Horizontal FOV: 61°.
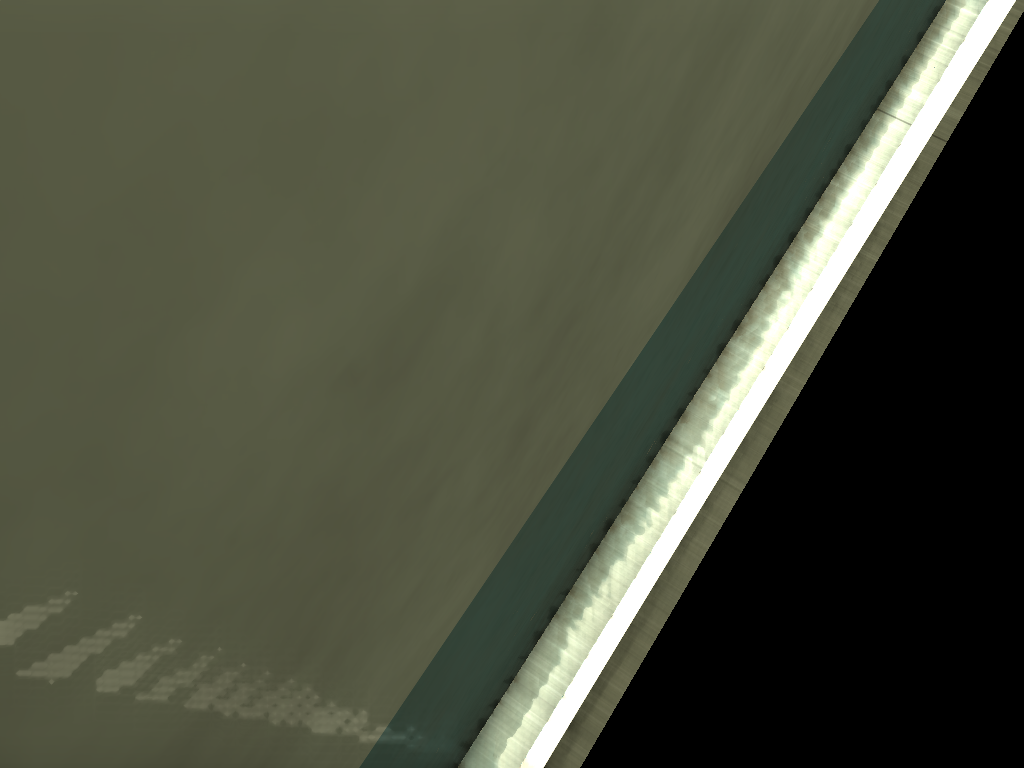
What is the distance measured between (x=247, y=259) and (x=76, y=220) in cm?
4.7

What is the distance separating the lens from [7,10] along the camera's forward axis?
0.353 ft

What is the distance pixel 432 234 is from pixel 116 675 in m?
0.146

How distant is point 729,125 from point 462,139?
38.7cm

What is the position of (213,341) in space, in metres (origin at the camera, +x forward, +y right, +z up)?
(0.185, -0.063, 0.009)

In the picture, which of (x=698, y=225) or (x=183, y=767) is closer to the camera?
(x=183, y=767)

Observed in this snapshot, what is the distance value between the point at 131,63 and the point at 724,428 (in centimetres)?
194.5

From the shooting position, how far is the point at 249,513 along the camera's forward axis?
0.810 ft

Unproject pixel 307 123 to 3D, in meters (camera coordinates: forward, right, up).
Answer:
(0.173, -0.041, 0.052)

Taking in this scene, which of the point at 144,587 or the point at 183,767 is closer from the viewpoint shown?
the point at 144,587

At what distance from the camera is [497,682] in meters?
1.432

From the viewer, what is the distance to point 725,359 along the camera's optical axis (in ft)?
6.760

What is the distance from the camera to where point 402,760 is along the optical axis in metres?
0.870

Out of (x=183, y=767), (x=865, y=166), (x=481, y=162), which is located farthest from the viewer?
(x=865, y=166)

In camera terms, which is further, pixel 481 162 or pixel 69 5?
pixel 481 162

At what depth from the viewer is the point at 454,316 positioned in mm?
308

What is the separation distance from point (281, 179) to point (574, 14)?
0.126 meters

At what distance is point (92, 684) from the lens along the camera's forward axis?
0.220 meters

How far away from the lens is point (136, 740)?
0.263 meters

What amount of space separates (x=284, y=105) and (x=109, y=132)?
1.57 inches

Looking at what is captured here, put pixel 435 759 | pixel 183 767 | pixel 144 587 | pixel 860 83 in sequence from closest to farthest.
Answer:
1. pixel 144 587
2. pixel 183 767
3. pixel 435 759
4. pixel 860 83

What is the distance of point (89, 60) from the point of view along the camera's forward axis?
122mm

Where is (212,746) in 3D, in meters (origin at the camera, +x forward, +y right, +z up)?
(0.328, -0.113, -0.136)
